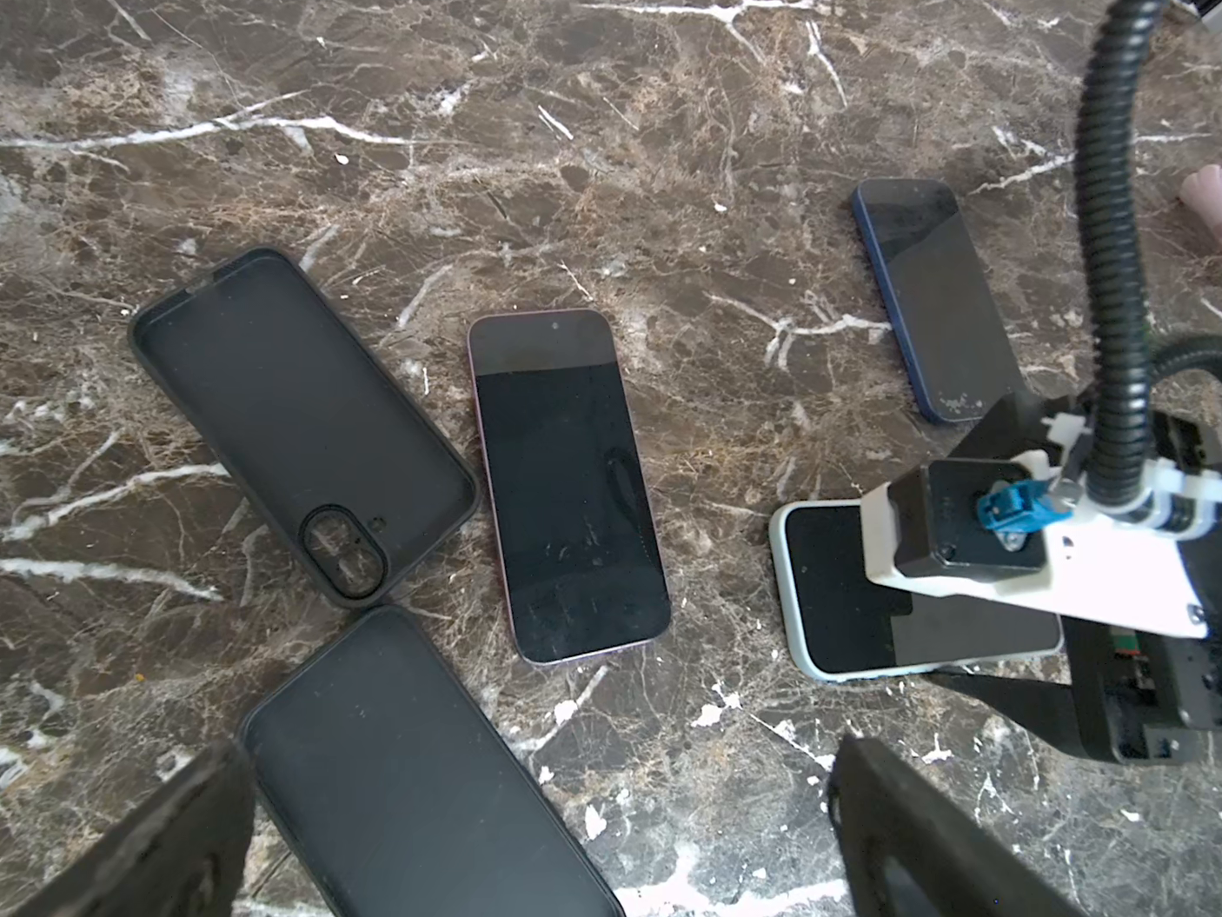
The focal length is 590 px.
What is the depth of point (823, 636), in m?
0.263
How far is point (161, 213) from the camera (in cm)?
26.4
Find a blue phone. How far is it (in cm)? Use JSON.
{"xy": [930, 274], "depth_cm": 34.4}
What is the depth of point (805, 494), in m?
0.292
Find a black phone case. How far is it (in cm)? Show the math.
Pixel: (345, 465)
Opposite edges: (196, 284), (421, 559)
Span in the image = √((421 − 196)² + (559 − 284)²) = 355 px
Physical span ≈ 14.9 cm
Depth = focal length × physical span ÷ span in the image = 590 × 14.9 ÷ 355 = 24.8 cm
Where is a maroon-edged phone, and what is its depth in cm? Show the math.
Pixel: (588, 603)
Opposite edges: (530, 312), (598, 652)
Span in the image = √((598 − 530)² + (652 − 312)²) = 347 px
Physical span ≈ 14.6 cm
Depth = focal length × physical span ÷ span in the image = 590 × 14.6 ÷ 347 = 24.8 cm
